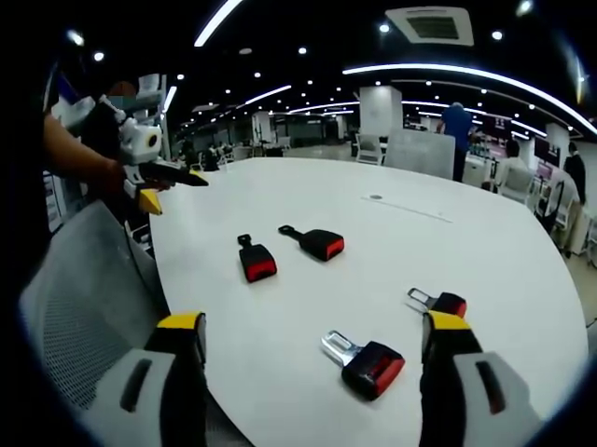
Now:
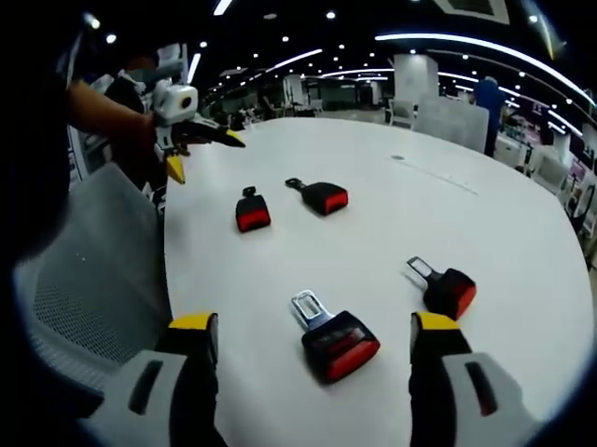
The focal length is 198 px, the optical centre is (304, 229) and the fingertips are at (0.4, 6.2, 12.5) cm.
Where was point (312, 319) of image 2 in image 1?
[345, 353]
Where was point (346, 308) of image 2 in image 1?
[371, 339]
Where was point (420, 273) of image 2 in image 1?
[419, 300]
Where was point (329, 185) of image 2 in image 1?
[325, 232]
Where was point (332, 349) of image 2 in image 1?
[372, 372]
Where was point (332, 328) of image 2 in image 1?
[366, 356]
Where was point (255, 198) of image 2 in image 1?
[255, 248]
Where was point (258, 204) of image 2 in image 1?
[263, 254]
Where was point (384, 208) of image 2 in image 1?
[375, 248]
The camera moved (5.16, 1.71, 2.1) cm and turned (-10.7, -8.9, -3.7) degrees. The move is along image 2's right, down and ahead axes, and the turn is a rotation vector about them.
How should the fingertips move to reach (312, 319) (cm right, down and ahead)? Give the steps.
Same point in image 1: (345, 353)
Lens distortion: too large to triangulate
Depth ≈ 16.2 cm
Right of the camera ≈ 0.7 cm
Down from the camera ≈ 8.0 cm
From the fingertips = (right, down, depth) − fingertips = (0.7, 8.0, 16.2) − (0.4, 6.2, 12.5) = (0.3, 1.8, 3.7) cm
Would closing now pinch that exact spot? no
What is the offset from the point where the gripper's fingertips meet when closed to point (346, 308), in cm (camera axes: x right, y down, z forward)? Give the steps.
Same point in image 1: (371, 339)
Lens distortion: too large to triangulate
Depth ≈ 17.6 cm
Right of the camera ≈ 4.0 cm
Down from the camera ≈ 7.6 cm
From the fingertips = (right, down, depth) − fingertips = (4.0, 7.6, 17.6) − (0.4, 6.2, 12.5) = (3.6, 1.4, 5.1) cm
Would closing now pinch that exact spot? no
